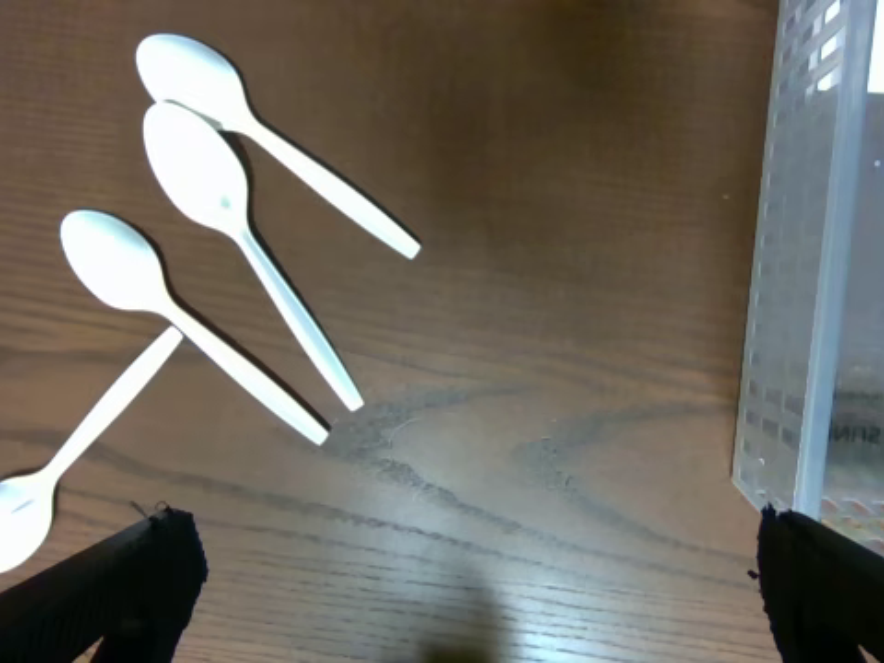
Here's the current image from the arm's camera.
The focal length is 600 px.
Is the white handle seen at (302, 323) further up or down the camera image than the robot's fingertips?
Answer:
up
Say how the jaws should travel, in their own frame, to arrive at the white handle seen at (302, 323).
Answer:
left 3.2 in / down 2.0 in / forward 7.5 in
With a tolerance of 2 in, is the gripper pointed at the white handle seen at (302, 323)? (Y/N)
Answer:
N
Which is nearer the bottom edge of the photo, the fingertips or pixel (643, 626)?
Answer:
pixel (643, 626)
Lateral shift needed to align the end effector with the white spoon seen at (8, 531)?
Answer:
left 9.2 in
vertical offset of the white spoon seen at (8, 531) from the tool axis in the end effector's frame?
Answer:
down 5.9 in
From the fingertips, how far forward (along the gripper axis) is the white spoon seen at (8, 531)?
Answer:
6.0 in
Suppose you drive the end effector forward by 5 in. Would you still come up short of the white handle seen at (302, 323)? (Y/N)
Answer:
Y
